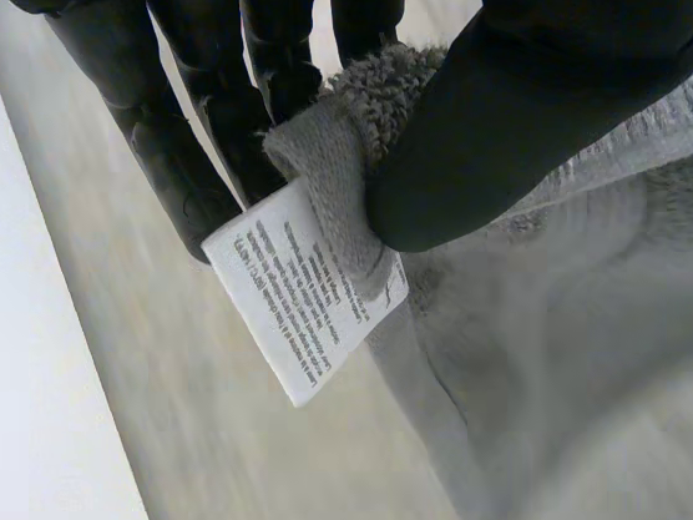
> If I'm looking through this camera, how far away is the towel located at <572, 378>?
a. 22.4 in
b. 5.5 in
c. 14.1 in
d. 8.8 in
a. 22.4 in
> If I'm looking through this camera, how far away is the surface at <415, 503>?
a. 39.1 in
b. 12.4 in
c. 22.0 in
c. 22.0 in
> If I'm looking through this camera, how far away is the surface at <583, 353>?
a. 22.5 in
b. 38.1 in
a. 22.5 in
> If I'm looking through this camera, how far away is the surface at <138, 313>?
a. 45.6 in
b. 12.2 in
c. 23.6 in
c. 23.6 in
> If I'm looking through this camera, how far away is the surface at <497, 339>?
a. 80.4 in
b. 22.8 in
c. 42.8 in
b. 22.8 in
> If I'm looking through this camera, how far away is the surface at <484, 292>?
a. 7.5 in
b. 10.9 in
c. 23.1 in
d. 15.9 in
c. 23.1 in
